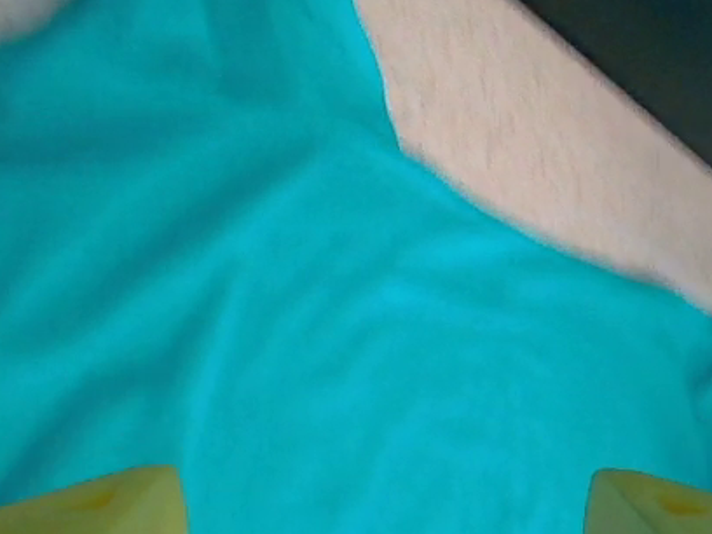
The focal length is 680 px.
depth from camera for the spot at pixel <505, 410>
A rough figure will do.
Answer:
363 mm, roughly.
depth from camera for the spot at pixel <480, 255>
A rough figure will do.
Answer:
377 mm, roughly.
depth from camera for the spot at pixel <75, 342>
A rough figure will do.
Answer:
232 mm, roughly.
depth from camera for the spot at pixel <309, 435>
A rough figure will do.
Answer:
284 mm, roughly.
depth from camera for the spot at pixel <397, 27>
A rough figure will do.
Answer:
376 mm, roughly.
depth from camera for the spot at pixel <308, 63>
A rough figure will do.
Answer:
323 mm, roughly.
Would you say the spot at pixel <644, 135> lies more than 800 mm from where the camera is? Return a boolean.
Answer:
false
